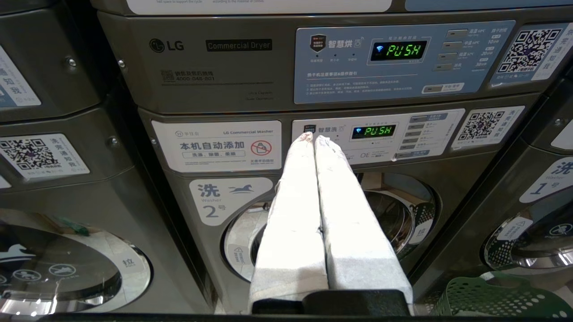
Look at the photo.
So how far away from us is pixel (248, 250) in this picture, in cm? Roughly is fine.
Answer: Roughly 72 centimetres from the viewpoint.
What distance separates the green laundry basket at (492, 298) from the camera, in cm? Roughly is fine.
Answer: Roughly 100 centimetres from the viewpoint.
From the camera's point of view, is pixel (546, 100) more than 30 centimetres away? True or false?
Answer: True
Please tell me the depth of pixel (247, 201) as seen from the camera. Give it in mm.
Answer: Estimated at 565 millimetres.
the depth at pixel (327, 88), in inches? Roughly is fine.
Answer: Maybe 16 inches.
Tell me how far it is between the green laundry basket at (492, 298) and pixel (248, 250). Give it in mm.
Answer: ~887 millimetres
